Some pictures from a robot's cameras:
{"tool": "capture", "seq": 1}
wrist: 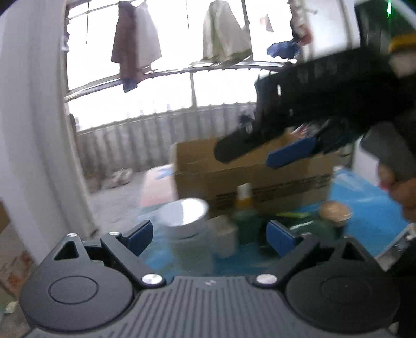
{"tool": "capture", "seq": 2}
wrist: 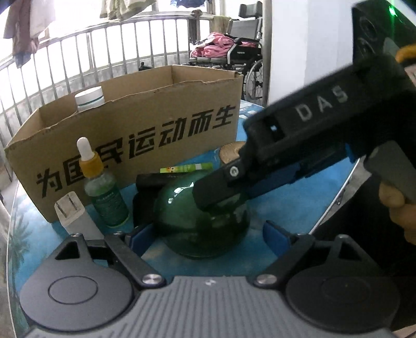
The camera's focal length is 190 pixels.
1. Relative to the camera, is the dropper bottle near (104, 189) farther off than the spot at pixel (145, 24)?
No.
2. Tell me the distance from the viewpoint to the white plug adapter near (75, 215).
Approximately 14.0 centimeters.
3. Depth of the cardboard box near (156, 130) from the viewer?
Approximately 21.7 centimeters.
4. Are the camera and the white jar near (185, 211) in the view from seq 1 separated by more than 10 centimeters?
Yes.
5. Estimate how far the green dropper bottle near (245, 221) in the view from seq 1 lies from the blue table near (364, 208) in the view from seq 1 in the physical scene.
Approximately 24.9 centimeters.
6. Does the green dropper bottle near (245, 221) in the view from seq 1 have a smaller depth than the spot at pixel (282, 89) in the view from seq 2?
Yes.
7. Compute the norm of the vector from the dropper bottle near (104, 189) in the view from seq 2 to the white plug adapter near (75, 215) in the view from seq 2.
Approximately 3.7 centimeters.
